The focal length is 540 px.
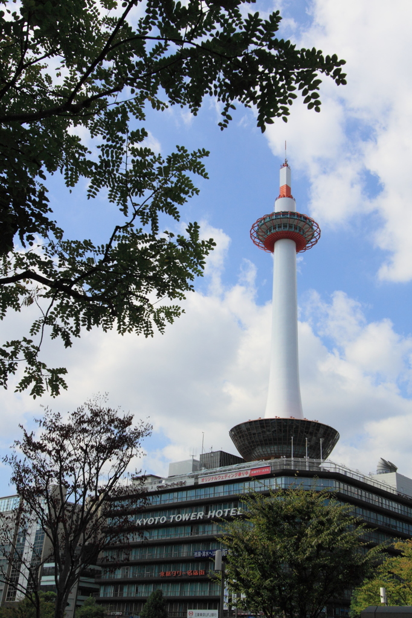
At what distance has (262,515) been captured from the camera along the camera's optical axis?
26297mm

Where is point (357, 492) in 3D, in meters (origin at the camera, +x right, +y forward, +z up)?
(19.35, 68.88, -23.43)

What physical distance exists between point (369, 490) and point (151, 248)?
70.2 metres

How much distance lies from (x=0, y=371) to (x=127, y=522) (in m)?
14.5

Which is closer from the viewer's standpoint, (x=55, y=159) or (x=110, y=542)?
(x=55, y=159)

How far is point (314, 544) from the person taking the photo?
23625 mm

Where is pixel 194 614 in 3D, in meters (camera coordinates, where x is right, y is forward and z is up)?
(-1.28, 58.84, -33.22)

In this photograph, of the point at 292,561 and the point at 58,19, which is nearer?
the point at 58,19

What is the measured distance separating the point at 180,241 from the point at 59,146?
104 inches

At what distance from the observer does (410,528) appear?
7562 cm

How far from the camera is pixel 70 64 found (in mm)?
9438

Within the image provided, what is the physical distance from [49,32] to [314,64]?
3449 mm

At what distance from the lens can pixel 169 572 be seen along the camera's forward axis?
7131cm

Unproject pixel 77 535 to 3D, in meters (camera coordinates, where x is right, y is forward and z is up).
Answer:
(-4.87, 20.44, -8.55)

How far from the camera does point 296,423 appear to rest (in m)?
79.2

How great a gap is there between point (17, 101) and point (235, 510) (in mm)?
65526

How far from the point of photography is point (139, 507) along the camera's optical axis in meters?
26.2

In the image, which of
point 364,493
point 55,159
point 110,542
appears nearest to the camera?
point 55,159

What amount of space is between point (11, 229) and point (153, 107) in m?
3.43

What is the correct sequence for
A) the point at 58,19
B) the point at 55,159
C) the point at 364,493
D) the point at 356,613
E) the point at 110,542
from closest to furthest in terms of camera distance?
the point at 58,19
the point at 55,159
the point at 110,542
the point at 356,613
the point at 364,493

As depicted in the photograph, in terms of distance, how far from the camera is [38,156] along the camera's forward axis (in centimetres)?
822

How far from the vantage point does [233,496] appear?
6969cm

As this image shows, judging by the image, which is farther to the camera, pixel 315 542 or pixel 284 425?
pixel 284 425
